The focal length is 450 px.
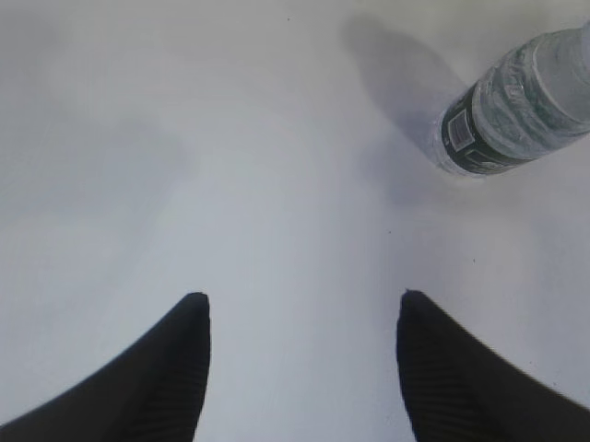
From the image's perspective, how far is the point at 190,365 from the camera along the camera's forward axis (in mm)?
100

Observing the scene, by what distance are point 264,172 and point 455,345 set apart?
0.845 feet

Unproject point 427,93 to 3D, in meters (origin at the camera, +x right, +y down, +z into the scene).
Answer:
(0.100, -0.086, 0.345)

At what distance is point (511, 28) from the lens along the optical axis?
0.352 m

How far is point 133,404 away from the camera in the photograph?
0.070m

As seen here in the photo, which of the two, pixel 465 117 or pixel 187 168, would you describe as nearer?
pixel 465 117

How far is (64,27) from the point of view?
34.4cm

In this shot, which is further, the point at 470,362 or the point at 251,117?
the point at 251,117

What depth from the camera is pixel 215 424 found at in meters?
0.316

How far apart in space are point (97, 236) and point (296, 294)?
0.149 meters

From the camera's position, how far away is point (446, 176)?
1.111 ft

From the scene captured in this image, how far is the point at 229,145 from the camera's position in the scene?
1.107 feet

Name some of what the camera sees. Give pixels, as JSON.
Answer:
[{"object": "water bottle", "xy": [516, 102]}]

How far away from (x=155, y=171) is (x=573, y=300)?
1.044 feet

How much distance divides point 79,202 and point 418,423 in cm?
29.6

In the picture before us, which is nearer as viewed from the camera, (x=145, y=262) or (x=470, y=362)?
(x=470, y=362)

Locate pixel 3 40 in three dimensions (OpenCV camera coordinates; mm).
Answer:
(-218, -125, 342)

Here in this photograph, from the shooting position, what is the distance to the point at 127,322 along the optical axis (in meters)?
0.322
